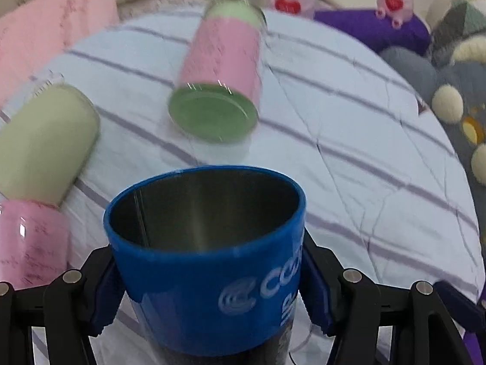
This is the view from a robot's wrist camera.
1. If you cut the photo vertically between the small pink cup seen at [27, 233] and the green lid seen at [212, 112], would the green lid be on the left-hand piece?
No.
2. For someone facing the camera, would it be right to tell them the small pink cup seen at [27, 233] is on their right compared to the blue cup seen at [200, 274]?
Yes.
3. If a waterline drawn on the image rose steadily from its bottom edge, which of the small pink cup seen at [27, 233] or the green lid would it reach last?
The green lid.
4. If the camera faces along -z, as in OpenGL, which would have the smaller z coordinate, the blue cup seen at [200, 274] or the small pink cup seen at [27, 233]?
The small pink cup.
